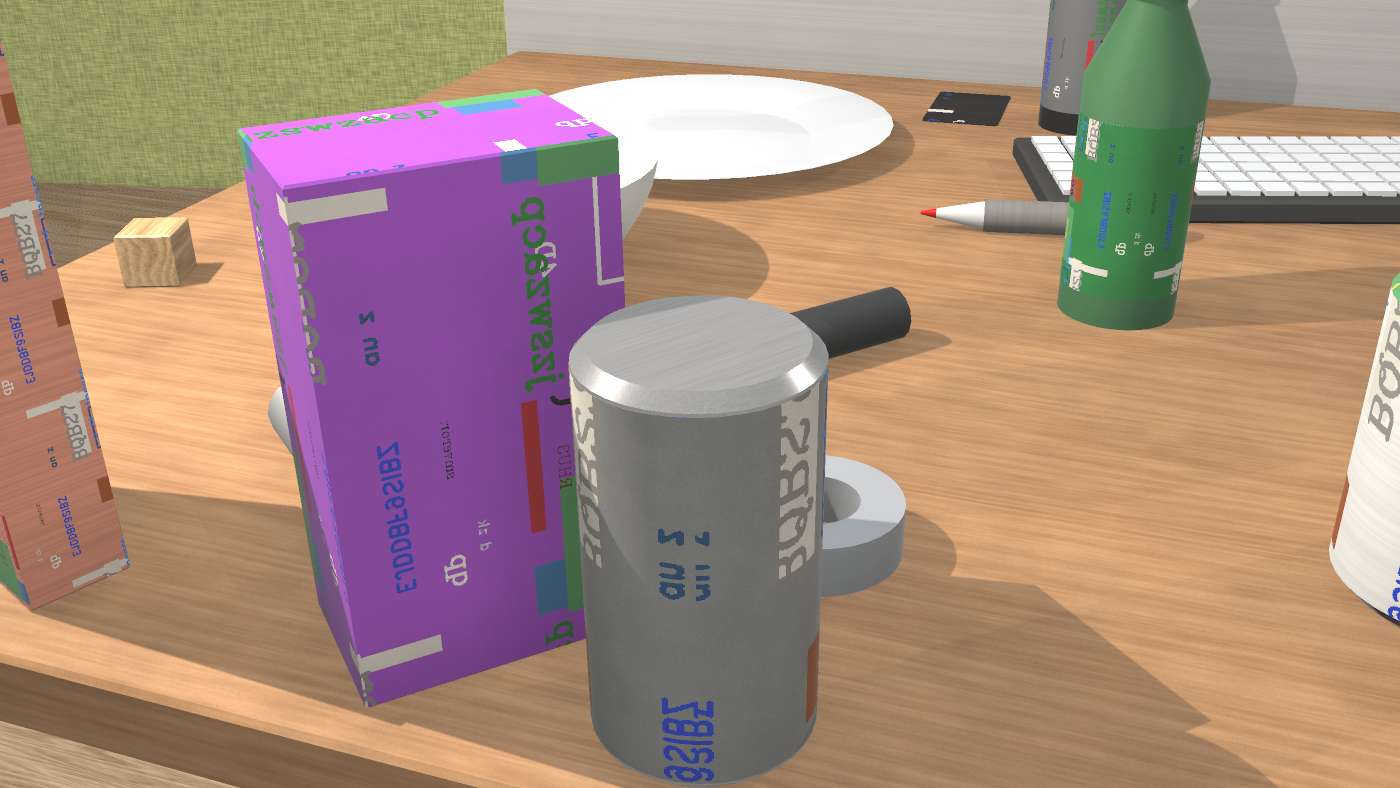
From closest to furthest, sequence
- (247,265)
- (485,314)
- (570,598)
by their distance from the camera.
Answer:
1. (485,314)
2. (570,598)
3. (247,265)

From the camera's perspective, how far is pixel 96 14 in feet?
12.222

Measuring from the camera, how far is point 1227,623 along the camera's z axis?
1.413 feet

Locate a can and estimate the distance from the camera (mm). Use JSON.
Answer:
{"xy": [701, 533], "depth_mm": 326}

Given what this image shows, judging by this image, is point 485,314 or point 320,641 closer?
point 485,314

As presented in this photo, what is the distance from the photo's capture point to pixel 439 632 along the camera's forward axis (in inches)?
15.73

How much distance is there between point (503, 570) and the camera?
0.401 meters

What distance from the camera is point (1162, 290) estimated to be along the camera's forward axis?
2.066ft

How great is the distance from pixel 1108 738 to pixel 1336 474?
7.65 inches

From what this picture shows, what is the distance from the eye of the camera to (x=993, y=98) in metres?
1.018

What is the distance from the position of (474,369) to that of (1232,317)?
1.394 feet

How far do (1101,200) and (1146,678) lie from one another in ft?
0.907

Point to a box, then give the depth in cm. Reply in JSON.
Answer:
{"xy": [437, 368], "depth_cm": 36.4}

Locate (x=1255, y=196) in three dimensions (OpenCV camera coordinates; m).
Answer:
(0.318, -0.113, 0.765)

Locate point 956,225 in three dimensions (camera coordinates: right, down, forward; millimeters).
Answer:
(147, -97, 769)

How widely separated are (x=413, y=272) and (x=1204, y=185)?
1.863ft

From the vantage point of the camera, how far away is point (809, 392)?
324mm

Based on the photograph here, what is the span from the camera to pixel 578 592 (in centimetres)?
41.8

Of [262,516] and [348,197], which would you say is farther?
[262,516]
